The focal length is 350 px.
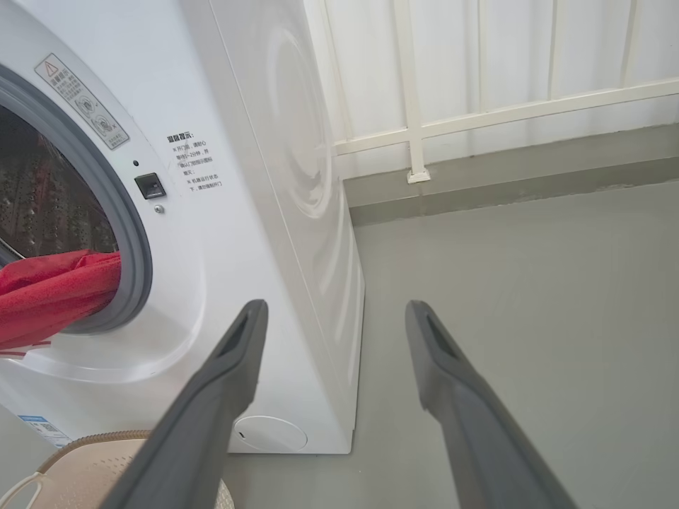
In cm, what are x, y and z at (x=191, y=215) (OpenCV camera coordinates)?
(-12.1, -3.1, 27.7)

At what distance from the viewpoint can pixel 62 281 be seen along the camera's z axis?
12.65 inches

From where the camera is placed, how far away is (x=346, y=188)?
108.0 centimetres

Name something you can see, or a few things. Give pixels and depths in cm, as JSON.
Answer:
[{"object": "raised grey kerb", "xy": [544, 162], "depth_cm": 98.3}, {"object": "white railing", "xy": [407, 91], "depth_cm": 87.8}]

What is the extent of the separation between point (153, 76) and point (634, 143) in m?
1.219

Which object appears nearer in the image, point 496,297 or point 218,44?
point 218,44

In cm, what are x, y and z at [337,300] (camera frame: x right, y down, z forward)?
(-0.4, 6.7, 50.0)

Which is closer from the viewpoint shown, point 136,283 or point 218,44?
point 218,44

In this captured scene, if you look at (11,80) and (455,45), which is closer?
(11,80)

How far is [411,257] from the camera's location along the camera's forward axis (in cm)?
88.2

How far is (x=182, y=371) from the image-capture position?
394mm

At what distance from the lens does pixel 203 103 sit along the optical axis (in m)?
0.228

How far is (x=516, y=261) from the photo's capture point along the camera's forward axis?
2.585 ft

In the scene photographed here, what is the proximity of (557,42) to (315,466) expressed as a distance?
1.054 m

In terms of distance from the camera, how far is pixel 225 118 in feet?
0.792

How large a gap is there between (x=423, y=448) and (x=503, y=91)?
88.1cm

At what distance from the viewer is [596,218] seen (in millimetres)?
855

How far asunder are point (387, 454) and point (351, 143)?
0.750 metres
